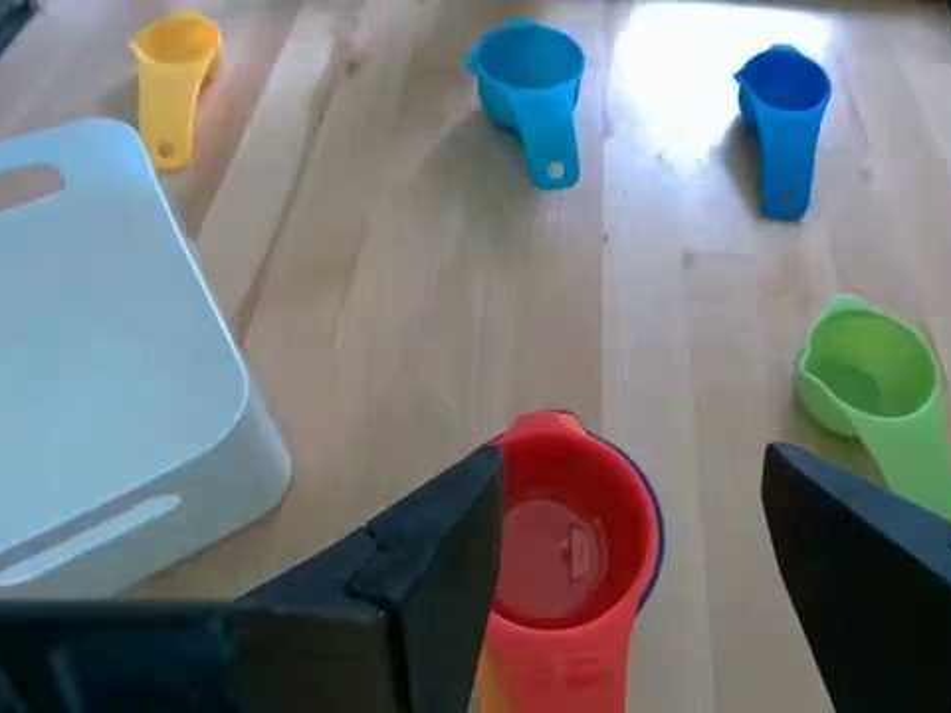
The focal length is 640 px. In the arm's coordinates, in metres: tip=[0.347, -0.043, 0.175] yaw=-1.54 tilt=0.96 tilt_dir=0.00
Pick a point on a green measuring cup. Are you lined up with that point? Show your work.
Green measuring cup: pixel (868, 383)
Spot straight below the gripper: (584, 626)
Offset right in the image ~ 0.153 m
Offset up in the image ~ 0.133 m
Image right, in the arm's axes = (cos(yaw), sin(yaw)) = (cos(-1.54), sin(-1.54)) = (0.031, -1.000)
Image up, in the arm's axes = (-sin(yaw), cos(yaw)) = (1.000, 0.031)
Move = offset right * image right + offset up * image up = 0.153 * (0.031, -1.000) + 0.133 * (1.000, 0.031) = (0.138, -0.149) m
New position = tip + move = (0.347, -0.043) + (0.138, -0.149) = (0.485, -0.192) m
Distance to move = sqrt(0.138**2 + (-0.149)**2) = 0.203 m
Lined up (within 0.02 m)? 0.203 >= 0.02, so no
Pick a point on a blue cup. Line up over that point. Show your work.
Blue cup: pixel (524, 62)
Spot straight below the gripper: (584, 626)
Offset right in the image ~ -0.036 m
Offset up in the image ~ 0.354 m
Image right, in the arm's axes = (cos(yaw), sin(yaw)) = (cos(-1.54), sin(-1.54)) = (0.031, -1.000)
Image up, in the arm's axes = (-sin(yaw), cos(yaw)) = (1.000, 0.031)
Move = offset right * image right + offset up * image up = -0.036 * (0.031, -1.000) + 0.354 * (1.000, 0.031) = (0.353, 0.047) m
New position = tip + move = (0.347, -0.043) + (0.353, 0.047) = (0.700, 0.004) m
Distance to move = sqrt(0.353**2 + 0.047**2) = 0.356 m
Lined up before moving (within 0.02 m)? 0.356 >= 0.02, so no
